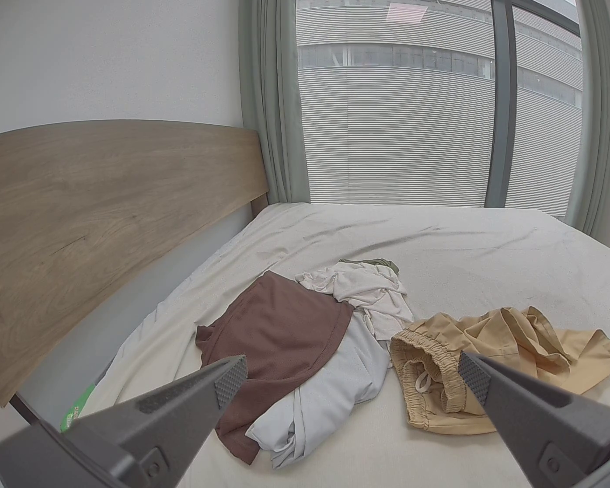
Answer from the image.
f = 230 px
Q: Which of these is closer to the viewer: the point at 444,277 or the point at 340,224?
A: The point at 444,277
Q: How much depth separates the point at 165,285 from the point at 479,75?
A: 0.347 m
Q: Tell me the distance from the camera to the point at 378,179.
A: 1.420 m
Q: In this image, is the point at 190,145 over 1.2 m away from the camera? Return a boolean.
A: False
